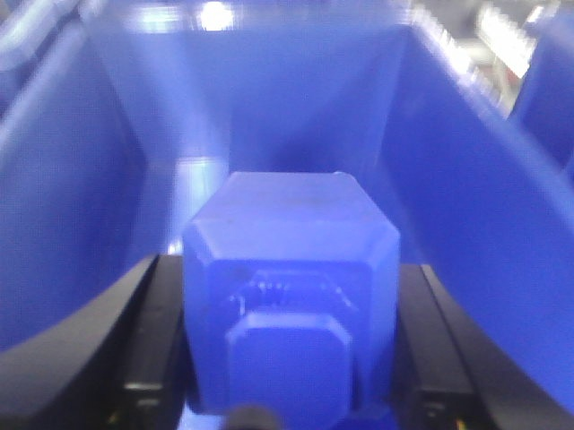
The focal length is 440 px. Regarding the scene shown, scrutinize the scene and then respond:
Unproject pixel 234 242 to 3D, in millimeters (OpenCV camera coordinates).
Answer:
(-8, 9, 84)

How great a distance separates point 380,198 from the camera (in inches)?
19.23

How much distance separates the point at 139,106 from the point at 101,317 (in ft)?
1.399

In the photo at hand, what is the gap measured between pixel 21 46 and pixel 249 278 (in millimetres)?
365

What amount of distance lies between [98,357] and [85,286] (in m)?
0.328

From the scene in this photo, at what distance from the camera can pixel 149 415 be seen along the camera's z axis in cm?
7.8

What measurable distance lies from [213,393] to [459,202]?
31.1 cm

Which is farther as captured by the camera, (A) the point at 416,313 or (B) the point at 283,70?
(B) the point at 283,70

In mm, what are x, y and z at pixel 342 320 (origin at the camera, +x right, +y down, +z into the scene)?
(12, 23, 82)

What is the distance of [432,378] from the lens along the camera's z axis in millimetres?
76

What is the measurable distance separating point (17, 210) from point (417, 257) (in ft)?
1.095

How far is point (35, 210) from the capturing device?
0.305 metres

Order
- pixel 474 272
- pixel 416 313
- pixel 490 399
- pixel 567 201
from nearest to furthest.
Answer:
pixel 490 399
pixel 416 313
pixel 567 201
pixel 474 272

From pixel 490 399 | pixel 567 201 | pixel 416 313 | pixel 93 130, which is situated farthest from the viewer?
pixel 93 130

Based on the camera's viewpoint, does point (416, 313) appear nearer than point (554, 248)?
Yes

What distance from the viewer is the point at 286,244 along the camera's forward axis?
84mm

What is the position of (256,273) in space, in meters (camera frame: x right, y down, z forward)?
(-0.003, 0.014, 0.080)

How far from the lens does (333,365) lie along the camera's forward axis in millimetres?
82

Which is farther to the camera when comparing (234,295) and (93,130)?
(93,130)

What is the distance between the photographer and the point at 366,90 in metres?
0.486

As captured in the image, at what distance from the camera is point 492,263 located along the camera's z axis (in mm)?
311

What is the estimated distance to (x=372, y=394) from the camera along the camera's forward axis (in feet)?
0.285

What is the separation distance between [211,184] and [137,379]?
429 millimetres
